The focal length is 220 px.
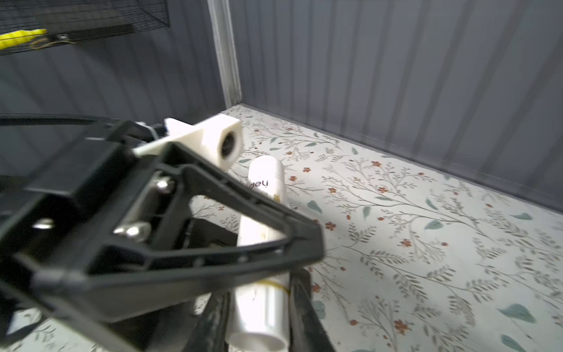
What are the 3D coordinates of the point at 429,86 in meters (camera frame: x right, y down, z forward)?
(0.274, -0.158, 0.436)

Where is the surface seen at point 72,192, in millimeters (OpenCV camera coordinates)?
(-64, 5, 61)

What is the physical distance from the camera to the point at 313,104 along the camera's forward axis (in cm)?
62.3

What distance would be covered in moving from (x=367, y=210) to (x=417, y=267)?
10.3 cm

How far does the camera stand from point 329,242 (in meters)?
0.351

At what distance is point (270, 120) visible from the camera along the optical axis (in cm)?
66.0

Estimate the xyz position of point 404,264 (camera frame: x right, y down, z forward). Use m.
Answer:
(0.166, 0.113, 0.325)

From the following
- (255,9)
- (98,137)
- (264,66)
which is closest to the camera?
(98,137)

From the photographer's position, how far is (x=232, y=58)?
73.7 cm

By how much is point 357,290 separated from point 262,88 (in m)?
0.613

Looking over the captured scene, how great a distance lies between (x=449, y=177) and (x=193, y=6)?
756 mm

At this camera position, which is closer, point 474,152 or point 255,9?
point 474,152

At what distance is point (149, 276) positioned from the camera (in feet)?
0.214

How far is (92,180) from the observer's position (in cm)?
6.8

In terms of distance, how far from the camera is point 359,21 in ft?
1.480

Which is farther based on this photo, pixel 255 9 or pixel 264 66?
pixel 264 66

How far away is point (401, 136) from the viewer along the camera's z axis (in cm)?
51.3

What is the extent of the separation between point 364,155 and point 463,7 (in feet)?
0.884

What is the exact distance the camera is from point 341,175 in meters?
0.468

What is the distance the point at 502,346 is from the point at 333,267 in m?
0.173

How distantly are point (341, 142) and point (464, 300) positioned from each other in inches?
13.67

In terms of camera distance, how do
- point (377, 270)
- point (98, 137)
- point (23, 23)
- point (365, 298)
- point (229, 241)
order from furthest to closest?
point (23, 23) → point (377, 270) → point (365, 298) → point (229, 241) → point (98, 137)

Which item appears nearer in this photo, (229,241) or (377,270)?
(229,241)
